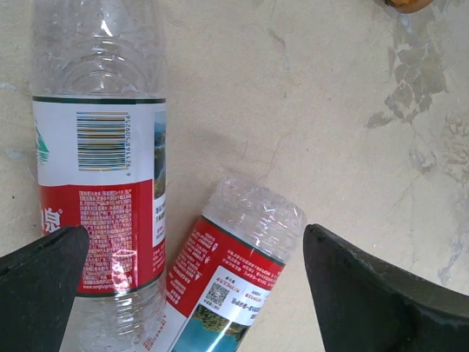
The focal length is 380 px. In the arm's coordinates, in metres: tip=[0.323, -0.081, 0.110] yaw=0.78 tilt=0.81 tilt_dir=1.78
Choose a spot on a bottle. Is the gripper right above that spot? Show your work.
Bottle: at (97, 71)
Spot straight below the gripper: (158, 208)
Error right in the picture ≈ -0.020 m
Error up in the picture ≈ 0.064 m
Picture right, in the arm's axes = (cos(yaw), sin(yaw)) = (cos(0.78), sin(0.78)) = (0.711, 0.703)
Picture up, in the arm's axes = (-sin(yaw), cos(yaw)) = (-0.703, 0.711)
Move = error right · picture right + error up · picture up = -0.020 · (0.711, 0.703) + 0.064 · (-0.703, 0.711) = (-0.059, 0.031) m
Goal = tip + move = (0.323, -0.081) + (-0.059, 0.031) = (0.264, -0.050) m
Length of the move = √((-0.059)² + 0.031²) = 0.067 m
Lined up (within 0.02 m)? 0.067 ≥ 0.02, so no
